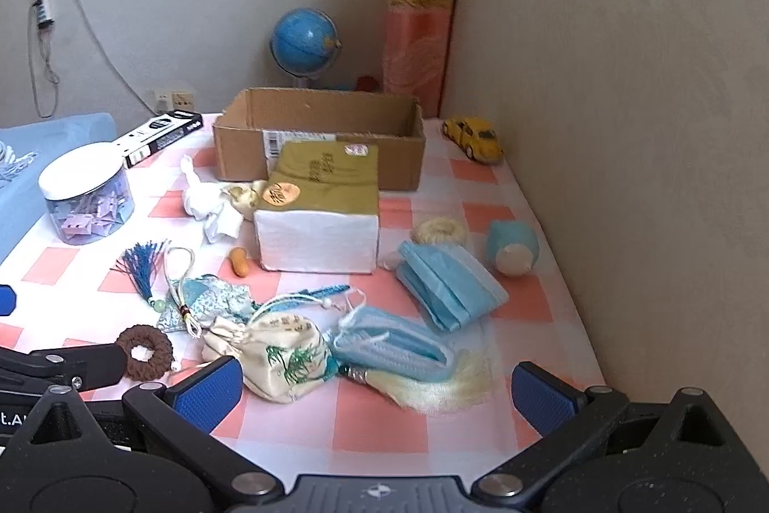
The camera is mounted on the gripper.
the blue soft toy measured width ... 2 inches
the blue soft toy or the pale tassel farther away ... The blue soft toy
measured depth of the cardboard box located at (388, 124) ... 21 inches
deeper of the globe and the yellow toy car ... The globe
